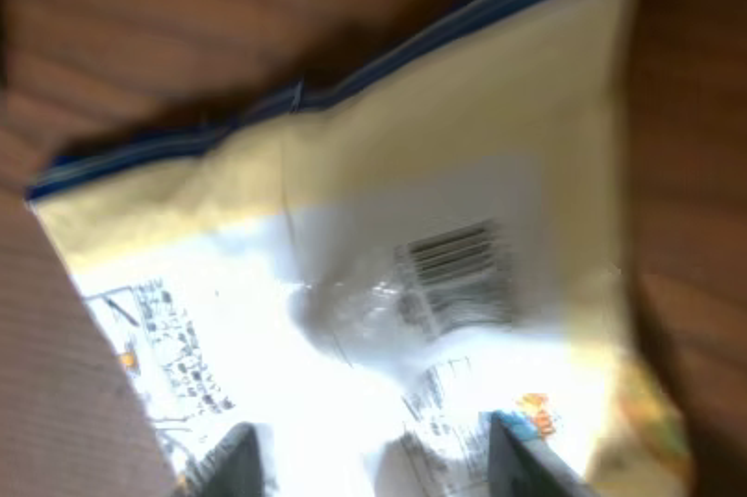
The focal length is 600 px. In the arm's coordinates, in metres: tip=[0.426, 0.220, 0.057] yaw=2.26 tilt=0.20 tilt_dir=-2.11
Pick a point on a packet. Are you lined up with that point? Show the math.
Packet: pixel (340, 253)
Where the gripper would land: (372, 348)
Error right in the image ~ -0.008 m
Error up in the image ~ 0.023 m
Image right, in the arm's axes = (cos(yaw), sin(yaw)) = (cos(2.26), sin(2.26)) = (-0.636, 0.772)
Image up, in the arm's axes = (-sin(yaw), cos(yaw)) = (-0.772, -0.636)
Move = error right * image right + error up * image up = -0.008 * (-0.636, 0.772) + 0.023 * (-0.772, -0.636) = (-0.013, -0.021) m
Target = tip + move = (0.426, 0.220) + (-0.013, -0.021) = (0.413, 0.199) m
Length of the move = sqrt((-0.013)**2 + (-0.021)**2) = 0.025 m
Lined up (within 0.02 m)? 0.025 >= 0.02, so no
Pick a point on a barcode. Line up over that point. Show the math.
Barcode: pixel (456, 262)
Where the gripper would land: (372, 348)
Error right in the image ~ 0.018 m
Error up in the image ~ 0.022 m
Image right, in the arm's axes = (cos(yaw), sin(yaw)) = (cos(2.26), sin(2.26)) = (-0.636, 0.772)
Image up, in the arm's axes = (-sin(yaw), cos(yaw)) = (-0.772, -0.636)
Move = error right * image right + error up * image up = 0.018 * (-0.636, 0.772) + 0.022 * (-0.772, -0.636) = (-0.028, 0.000) m
Target = tip + move = (0.426, 0.220) + (-0.028, 0.000) = (0.398, 0.220) m
Length of the move = sqrt((-0.028)**2 + 0.000**2) = 0.028 m
Lined up to begin with (within 0.02 m)? 0.028 >= 0.02, so no
